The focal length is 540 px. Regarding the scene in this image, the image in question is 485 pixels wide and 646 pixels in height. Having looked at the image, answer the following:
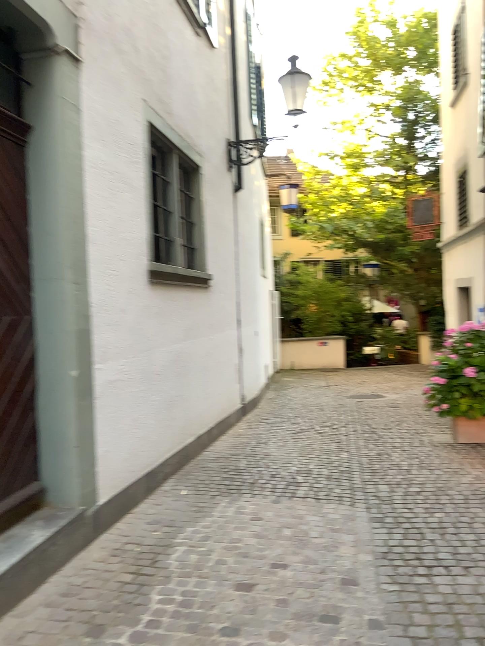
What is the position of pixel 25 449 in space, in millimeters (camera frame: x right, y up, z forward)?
(-1244, -768, 3109)

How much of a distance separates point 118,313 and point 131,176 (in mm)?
1114

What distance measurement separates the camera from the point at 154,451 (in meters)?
4.54

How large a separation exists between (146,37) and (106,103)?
1311mm

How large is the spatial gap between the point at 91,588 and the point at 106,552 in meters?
0.40

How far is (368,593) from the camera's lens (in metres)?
2.64

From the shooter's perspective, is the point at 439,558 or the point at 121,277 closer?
the point at 439,558

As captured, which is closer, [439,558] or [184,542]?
[439,558]

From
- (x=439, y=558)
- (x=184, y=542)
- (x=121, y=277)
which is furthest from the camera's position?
(x=121, y=277)

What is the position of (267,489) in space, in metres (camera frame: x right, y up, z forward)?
(0.21, -1.37, 4.27)

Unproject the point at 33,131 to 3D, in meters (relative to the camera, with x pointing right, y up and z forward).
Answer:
(-1.20, 1.06, 3.11)

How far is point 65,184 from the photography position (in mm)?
3207

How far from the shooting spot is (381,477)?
15.0ft

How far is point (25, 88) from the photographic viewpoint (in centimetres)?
312

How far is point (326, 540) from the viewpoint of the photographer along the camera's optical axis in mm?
3270

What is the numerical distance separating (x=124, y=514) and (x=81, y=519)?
1.60 feet

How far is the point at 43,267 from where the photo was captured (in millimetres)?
3135

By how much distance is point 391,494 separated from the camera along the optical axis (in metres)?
4.11

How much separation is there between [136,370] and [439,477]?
2.66 meters

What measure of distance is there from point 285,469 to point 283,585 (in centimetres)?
214

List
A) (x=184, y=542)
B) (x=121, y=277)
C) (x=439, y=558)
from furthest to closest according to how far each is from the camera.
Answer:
(x=121, y=277) → (x=184, y=542) → (x=439, y=558)

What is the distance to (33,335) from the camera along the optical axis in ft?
10.4
